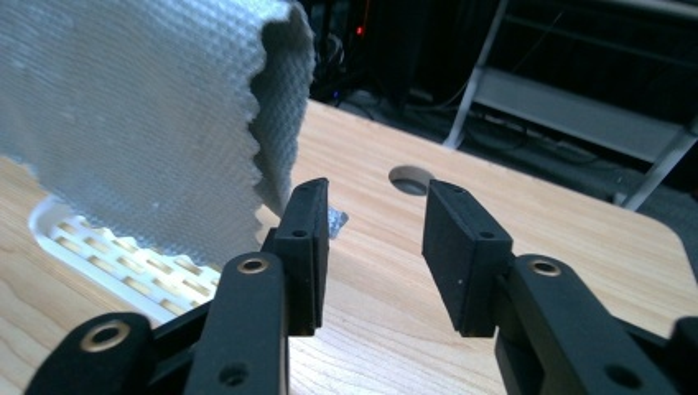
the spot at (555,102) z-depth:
1.361 m
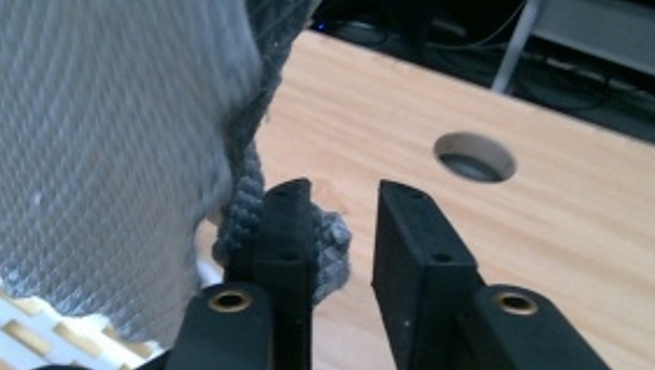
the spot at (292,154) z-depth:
0.294 m
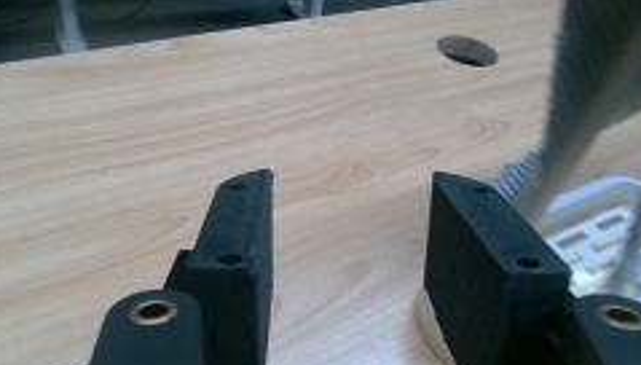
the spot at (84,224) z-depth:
0.275 m
